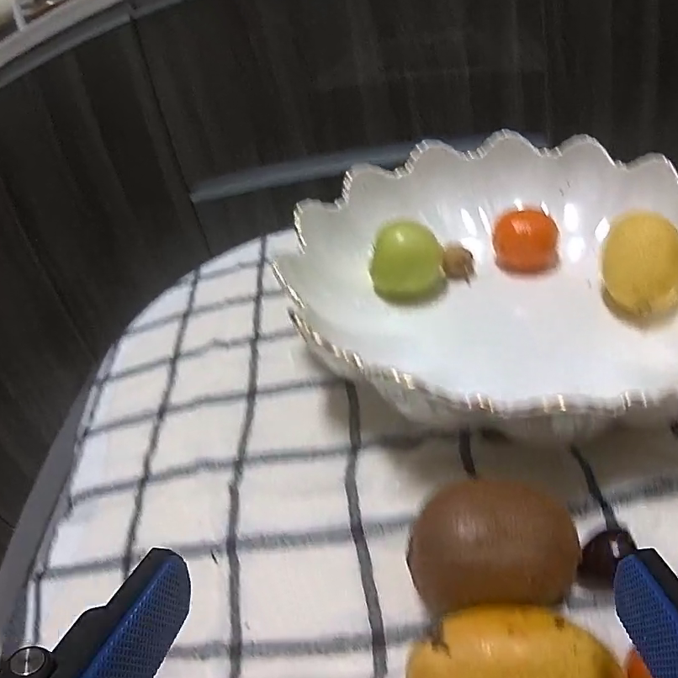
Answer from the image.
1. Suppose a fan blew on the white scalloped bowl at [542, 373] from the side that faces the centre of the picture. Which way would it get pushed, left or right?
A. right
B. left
A. right
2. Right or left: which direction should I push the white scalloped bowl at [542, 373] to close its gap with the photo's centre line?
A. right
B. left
B. left
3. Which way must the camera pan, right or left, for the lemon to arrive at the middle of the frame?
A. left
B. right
B. right
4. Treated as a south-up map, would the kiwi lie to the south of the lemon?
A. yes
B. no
B. no
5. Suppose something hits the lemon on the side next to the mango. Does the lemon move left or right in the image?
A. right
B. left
A. right
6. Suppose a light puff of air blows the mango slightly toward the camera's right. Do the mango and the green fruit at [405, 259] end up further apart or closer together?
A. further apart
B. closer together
A. further apart
